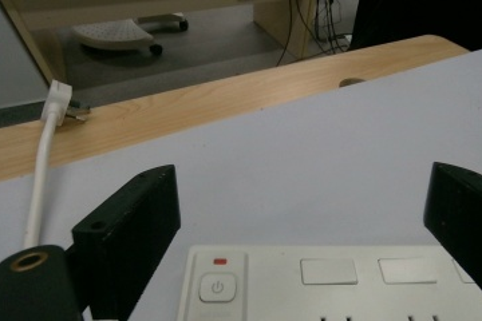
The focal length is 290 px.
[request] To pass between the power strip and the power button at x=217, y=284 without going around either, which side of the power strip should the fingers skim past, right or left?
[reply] left
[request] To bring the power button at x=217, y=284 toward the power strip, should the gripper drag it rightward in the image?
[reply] yes
